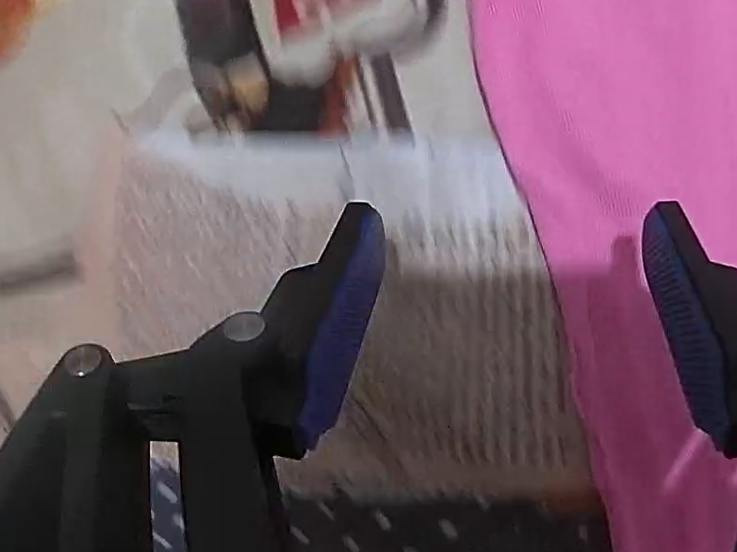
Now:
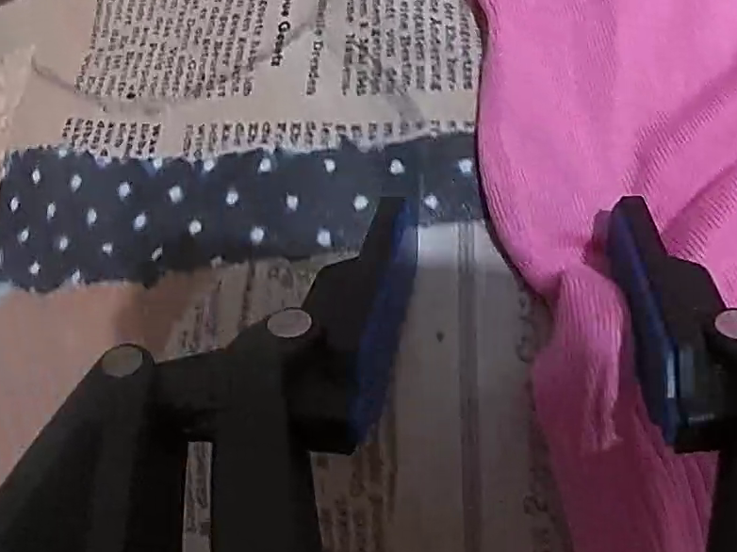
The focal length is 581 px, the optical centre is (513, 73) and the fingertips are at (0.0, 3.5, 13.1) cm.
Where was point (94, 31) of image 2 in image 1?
[123, 333]
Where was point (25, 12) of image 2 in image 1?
[60, 306]
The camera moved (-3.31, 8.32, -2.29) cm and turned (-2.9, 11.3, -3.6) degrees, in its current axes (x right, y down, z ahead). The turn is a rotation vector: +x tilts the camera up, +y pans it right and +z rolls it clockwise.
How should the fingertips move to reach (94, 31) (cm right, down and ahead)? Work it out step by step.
In image 1: (123, 333)
Lens distortion: too large to triangulate
Depth by eye ≈ 14.2 cm
Right of the camera ≈ -12.7 cm
Down from the camera ≈ -1.3 cm
From the fingertips = (right, down, depth) − fingertips = (-12.7, -1.3, 14.2) − (0.0, 3.5, 13.1) = (-12.7, -4.8, 1.1) cm
Between the fingers? no
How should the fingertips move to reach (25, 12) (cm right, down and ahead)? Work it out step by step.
In image 1: (60, 306)
Lens distortion: too large to triangulate
Depth by eye ≈ 13.8 cm
Right of the camera ≈ -15.8 cm
Down from the camera ≈ -2.0 cm
From the fingertips = (right, down, depth) − fingertips = (-15.8, -2.0, 13.8) − (0.0, 3.5, 13.1) = (-15.8, -5.5, 0.7) cm
Between the fingers? no
